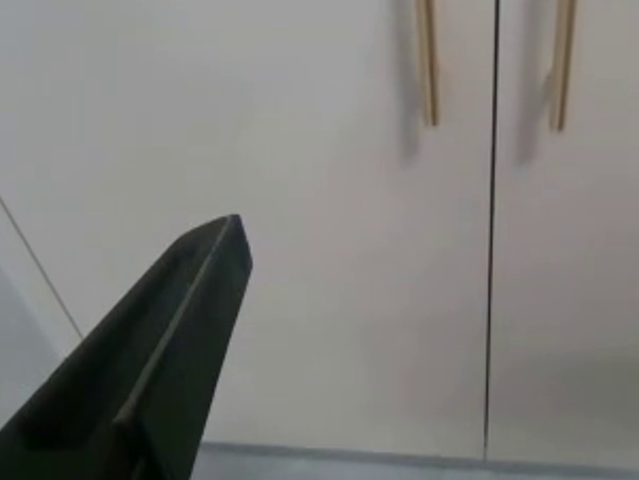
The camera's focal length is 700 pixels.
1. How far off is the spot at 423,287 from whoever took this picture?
About 54.5 cm
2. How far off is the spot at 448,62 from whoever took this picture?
About 41.3 cm
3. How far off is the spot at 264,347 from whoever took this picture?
About 63.5 cm
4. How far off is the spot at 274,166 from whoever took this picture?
About 49.7 cm
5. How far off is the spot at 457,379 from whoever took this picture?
About 61.4 cm
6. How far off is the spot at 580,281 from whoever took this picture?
About 51.0 cm
